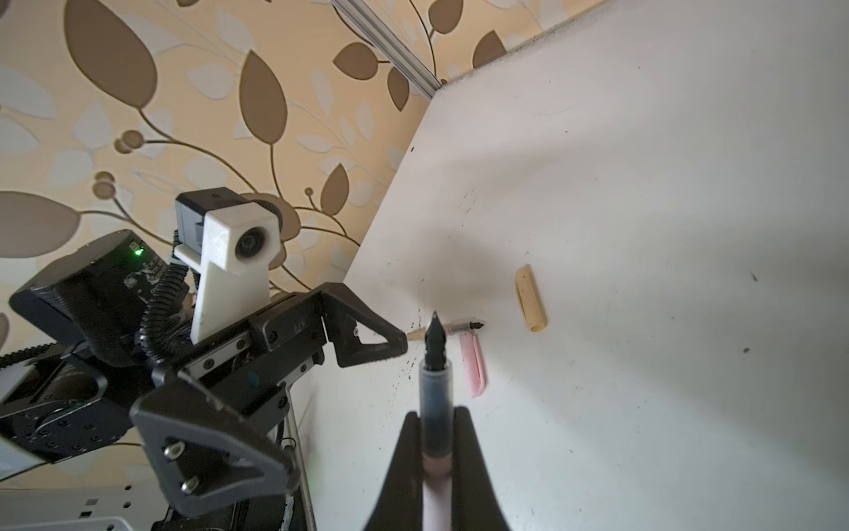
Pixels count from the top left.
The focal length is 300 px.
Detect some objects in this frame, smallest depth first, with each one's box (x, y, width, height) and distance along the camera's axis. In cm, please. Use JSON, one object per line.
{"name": "beige pen cap", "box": [515, 265, 32, 67], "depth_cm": 25.9}
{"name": "pink pen cap", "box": [460, 332, 27, 66], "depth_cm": 28.7}

